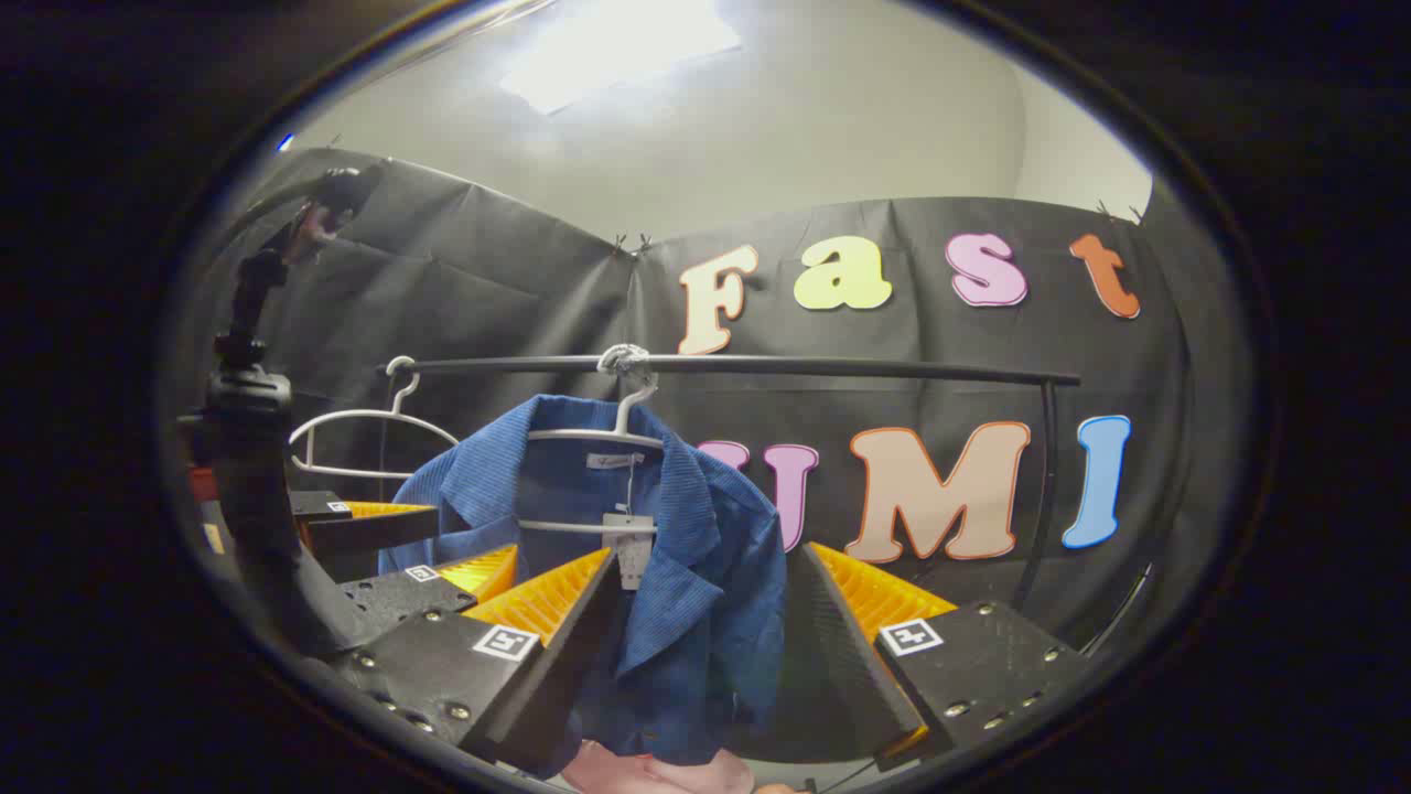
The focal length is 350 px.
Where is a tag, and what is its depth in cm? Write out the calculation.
Location: (600, 461)
Endpoints: (586, 461), (642, 461)
Apparent span = 642 - 586 = 56 px
Physical span ≈ 5.1 cm
Depth = focal length · physical span / apparent span = 350 · 5.1 / 56 = 31.9 cm
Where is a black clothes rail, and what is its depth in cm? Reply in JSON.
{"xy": [752, 365], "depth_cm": 31.3}
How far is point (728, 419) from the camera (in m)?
0.82
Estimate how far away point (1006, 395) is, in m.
0.49
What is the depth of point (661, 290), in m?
1.10
